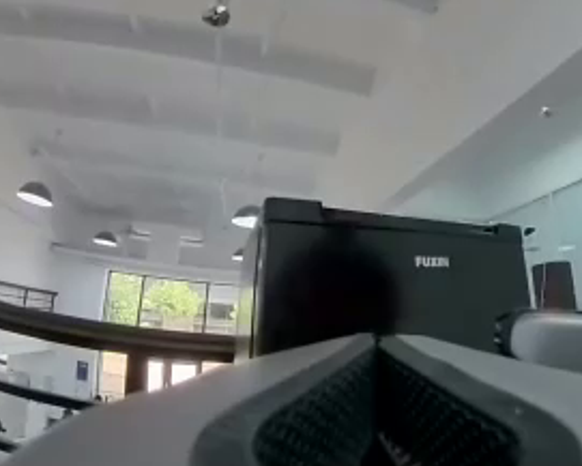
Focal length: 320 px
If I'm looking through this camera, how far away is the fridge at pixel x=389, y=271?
1.3 feet
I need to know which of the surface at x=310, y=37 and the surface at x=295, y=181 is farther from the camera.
The surface at x=295, y=181
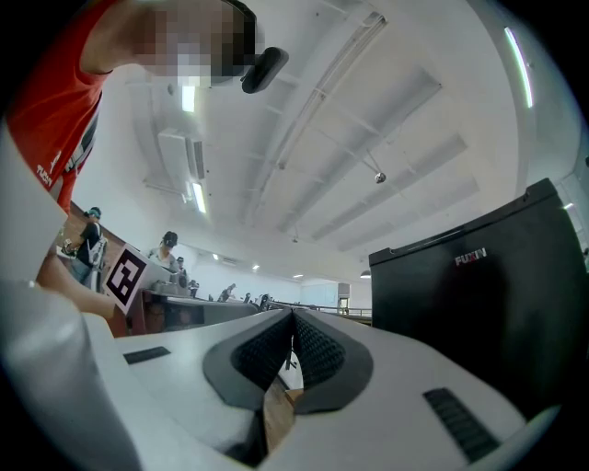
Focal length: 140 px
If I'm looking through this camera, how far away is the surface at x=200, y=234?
14.5 feet
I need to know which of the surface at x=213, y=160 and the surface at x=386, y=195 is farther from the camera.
The surface at x=386, y=195
